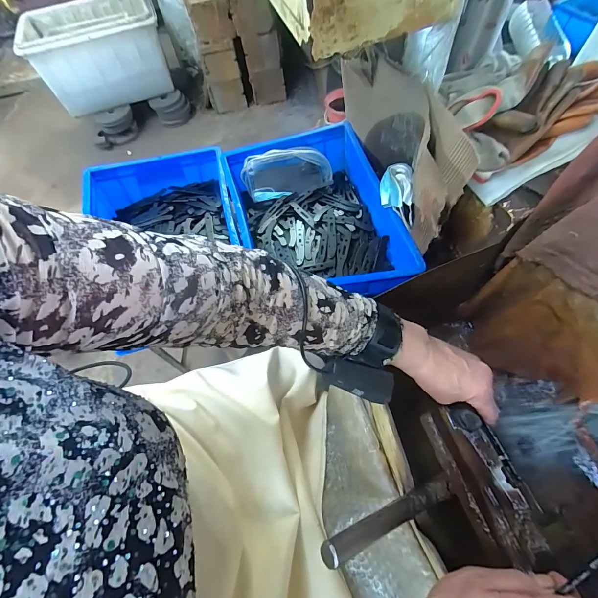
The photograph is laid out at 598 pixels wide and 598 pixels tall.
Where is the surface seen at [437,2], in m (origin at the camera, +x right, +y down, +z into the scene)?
(0.160, -0.345, 0.372)

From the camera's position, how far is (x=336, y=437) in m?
0.528

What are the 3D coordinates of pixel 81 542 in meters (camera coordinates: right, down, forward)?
(-0.104, 0.116, 0.153)

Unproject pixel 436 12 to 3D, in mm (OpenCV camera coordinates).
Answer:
(163, -341, 381)

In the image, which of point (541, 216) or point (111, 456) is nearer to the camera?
point (111, 456)

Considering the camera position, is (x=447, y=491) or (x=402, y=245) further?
(x=402, y=245)

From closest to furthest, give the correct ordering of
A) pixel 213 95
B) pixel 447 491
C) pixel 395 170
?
pixel 447 491
pixel 395 170
pixel 213 95

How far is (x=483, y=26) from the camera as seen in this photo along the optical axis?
1.513 ft

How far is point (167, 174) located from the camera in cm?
74.7

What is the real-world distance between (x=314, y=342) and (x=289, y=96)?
223.5 centimetres

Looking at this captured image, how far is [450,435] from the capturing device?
0.377m

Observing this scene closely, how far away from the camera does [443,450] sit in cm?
35.5

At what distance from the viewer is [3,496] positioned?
0.454 feet

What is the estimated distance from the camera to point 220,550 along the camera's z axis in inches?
12.57

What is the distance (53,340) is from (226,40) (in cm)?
217.6

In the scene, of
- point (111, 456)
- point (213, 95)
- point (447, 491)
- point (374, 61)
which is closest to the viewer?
point (111, 456)

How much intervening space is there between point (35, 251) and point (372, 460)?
442 mm

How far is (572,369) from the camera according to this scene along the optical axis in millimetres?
379

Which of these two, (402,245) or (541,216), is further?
(402,245)

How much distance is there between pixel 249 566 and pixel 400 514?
23.3 cm

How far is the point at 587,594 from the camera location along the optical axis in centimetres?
38.8

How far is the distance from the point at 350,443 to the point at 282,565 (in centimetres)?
17.6

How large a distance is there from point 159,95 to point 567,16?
189.1cm
